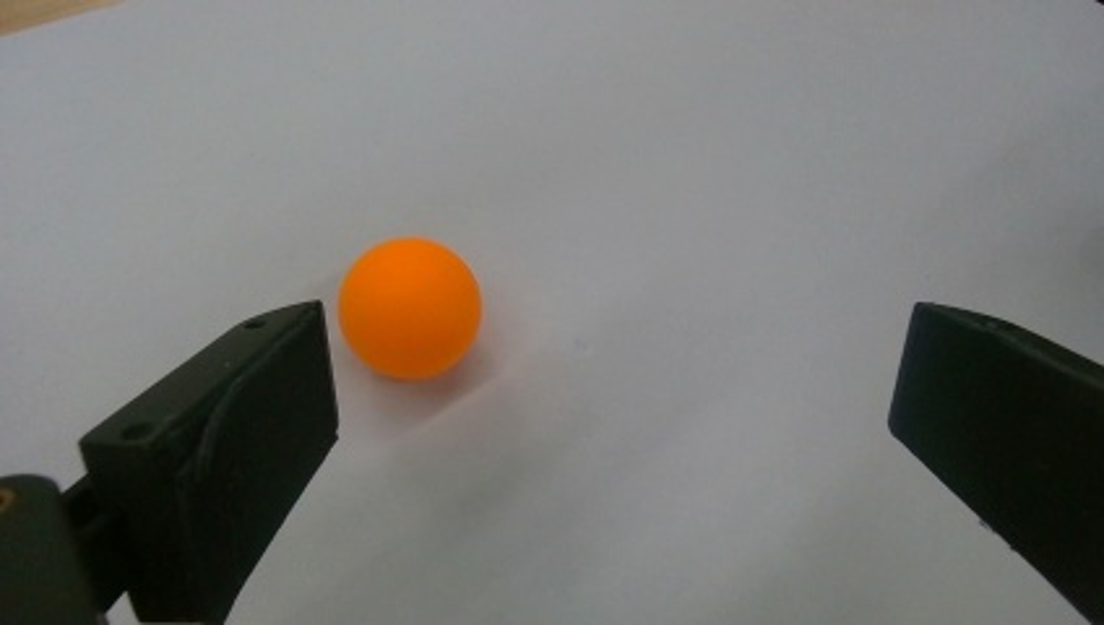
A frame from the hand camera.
Q: How wide does the hand have to open to take the orange ball located at (407,300)?
A: 3.8 cm.
Q: How far away does the orange ball located at (407,300) sit from the point where this was shot?
A: 15.0 cm.
